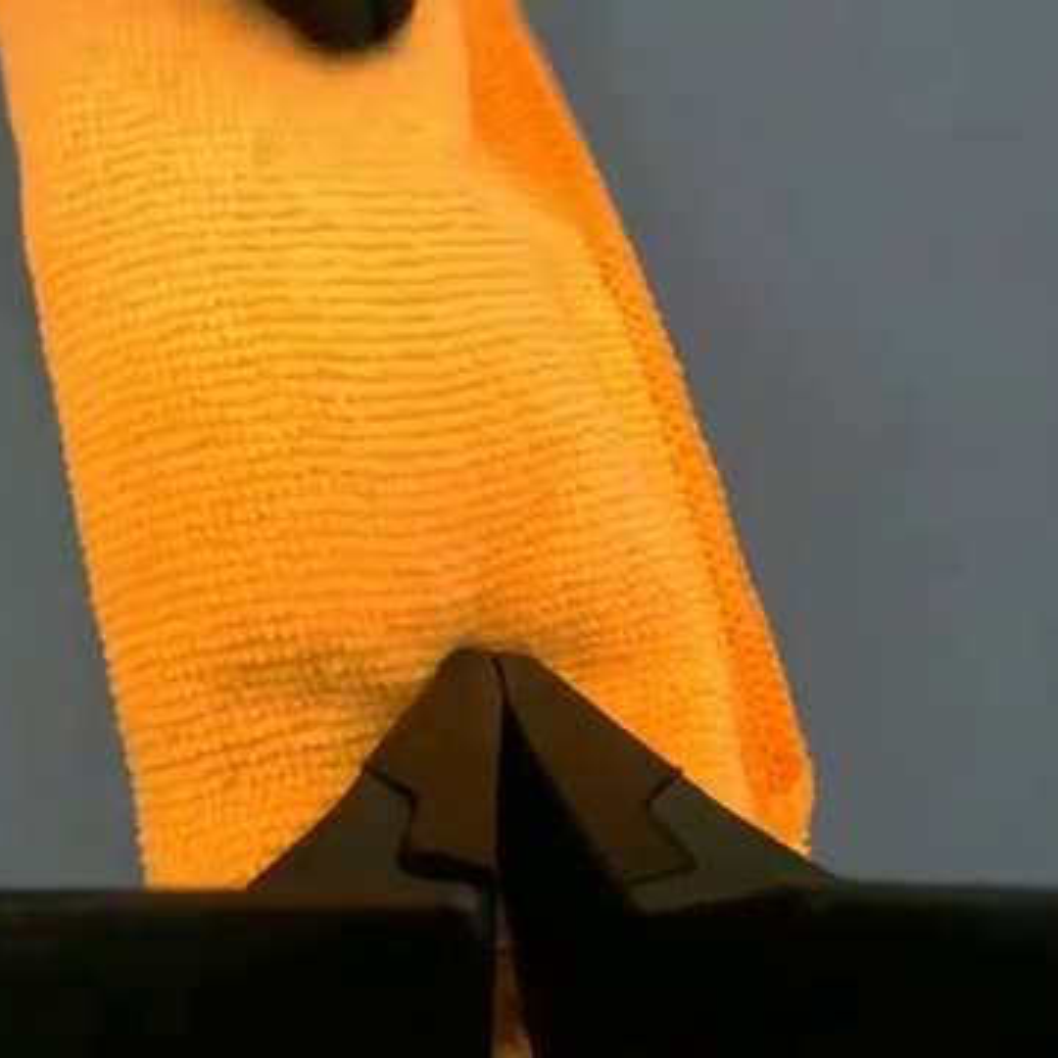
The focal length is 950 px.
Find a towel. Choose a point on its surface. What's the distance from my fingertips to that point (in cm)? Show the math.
Where the fingertips would meet: at (483, 695), depth ≈ 10.9 cm
Towel: at (392, 471), depth ≈ 9.9 cm
Forward = object depth − fingertip depth = 9.9 − 10.9 = -1.0 cm
Right of the fingertips ≈ -1.0 cm
Down from the fingertips ≈ -2.5 cm
Straight-line distance = √(forward² + right² + down²) = √((-1.0)² + (-1.0)² + (-2.5)²) = 2.9 cm
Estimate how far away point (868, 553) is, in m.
0.124
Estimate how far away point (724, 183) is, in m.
0.138
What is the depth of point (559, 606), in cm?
10.1
